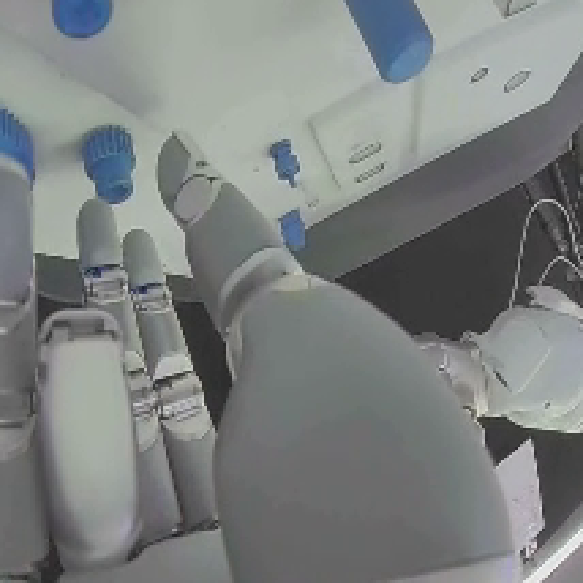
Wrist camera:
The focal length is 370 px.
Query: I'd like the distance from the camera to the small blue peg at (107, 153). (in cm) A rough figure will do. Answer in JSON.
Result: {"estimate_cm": 13}
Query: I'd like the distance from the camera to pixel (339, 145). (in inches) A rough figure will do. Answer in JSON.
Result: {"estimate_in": 9}
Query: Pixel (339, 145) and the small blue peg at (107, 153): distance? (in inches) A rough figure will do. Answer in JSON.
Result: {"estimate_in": 6}
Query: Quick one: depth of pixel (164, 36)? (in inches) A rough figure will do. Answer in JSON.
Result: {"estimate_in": 4}
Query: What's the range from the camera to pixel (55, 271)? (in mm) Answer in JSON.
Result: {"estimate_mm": 222}
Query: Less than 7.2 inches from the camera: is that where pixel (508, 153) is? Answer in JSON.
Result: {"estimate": false}
